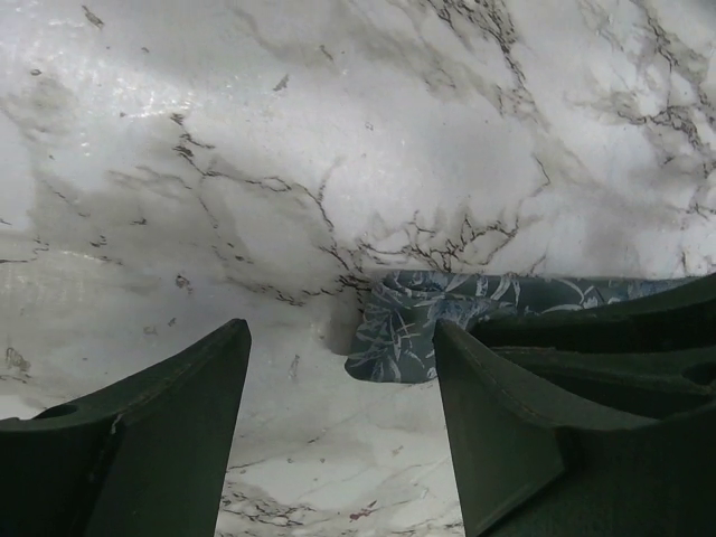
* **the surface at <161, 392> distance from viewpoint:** 8.6 centimeters
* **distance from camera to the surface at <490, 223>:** 19.5 centimeters
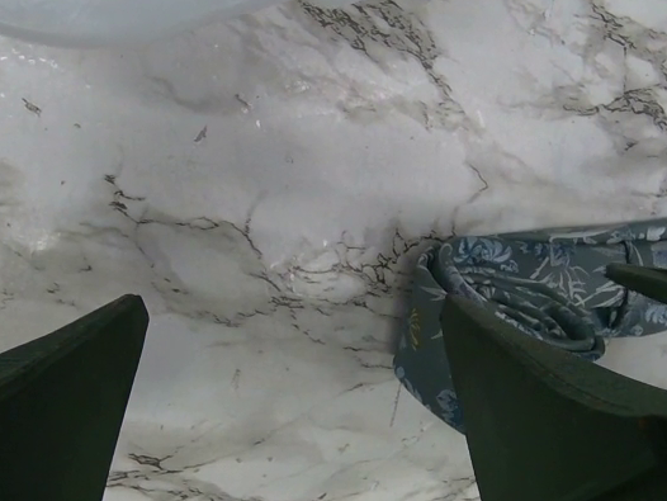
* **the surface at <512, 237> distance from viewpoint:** 23.5 centimeters
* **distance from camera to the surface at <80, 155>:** 16.9 centimeters
